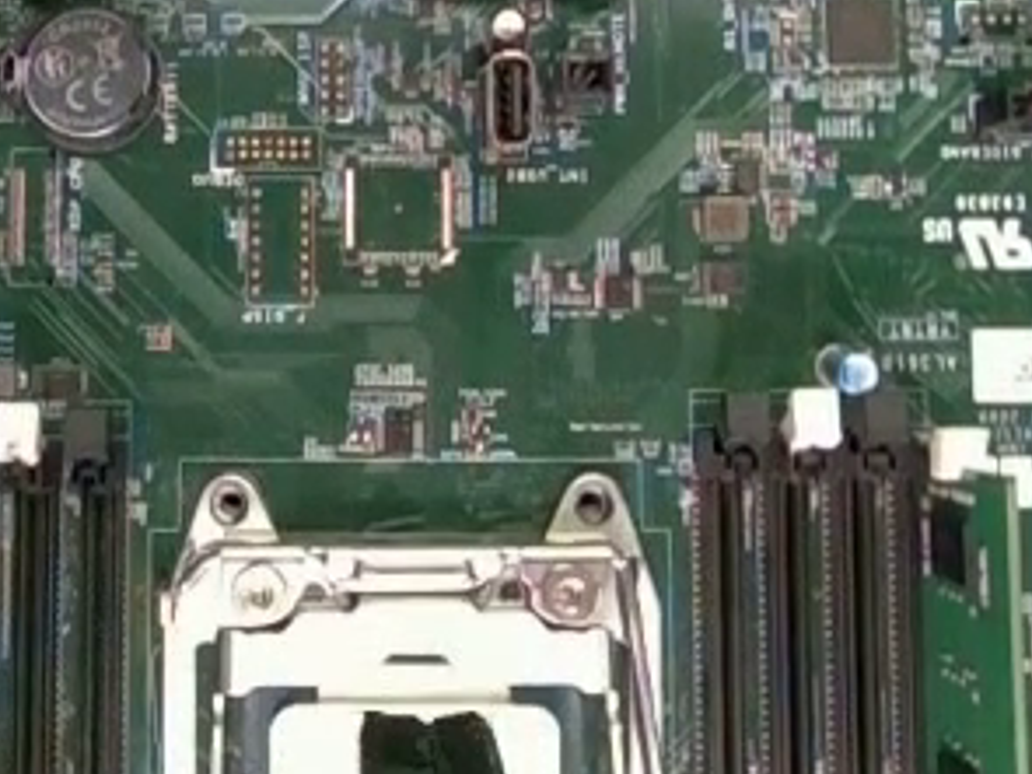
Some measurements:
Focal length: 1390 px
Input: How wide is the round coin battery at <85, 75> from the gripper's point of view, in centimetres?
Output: 2.1cm.
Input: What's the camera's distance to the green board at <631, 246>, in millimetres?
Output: 217mm.
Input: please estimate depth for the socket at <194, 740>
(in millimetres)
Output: 207mm.
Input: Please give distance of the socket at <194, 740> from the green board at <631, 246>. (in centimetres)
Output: 10.1cm.
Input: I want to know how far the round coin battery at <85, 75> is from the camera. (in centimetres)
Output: 21.4cm.
